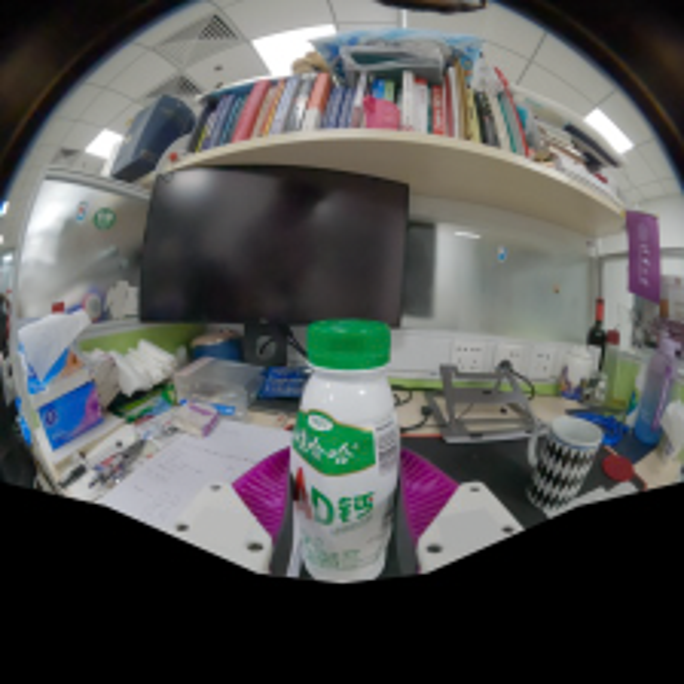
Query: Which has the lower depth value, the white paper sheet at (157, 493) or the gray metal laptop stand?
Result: the white paper sheet
